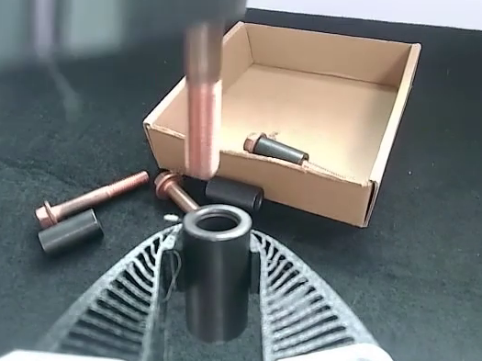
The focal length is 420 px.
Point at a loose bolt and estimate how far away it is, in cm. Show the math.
Location: (94, 196)
Edge pixels: (38, 218), (144, 171)
Apparent size = √((144 - 38)² + (218 - 171)²) = 116 px
Actual size ≈ 7.8 cm
Depth = focal length × actual size / apparent size = 420 × 7.8 / 116 = 28.2 cm
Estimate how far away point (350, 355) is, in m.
0.079
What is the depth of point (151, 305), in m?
0.097
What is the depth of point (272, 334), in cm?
8.9
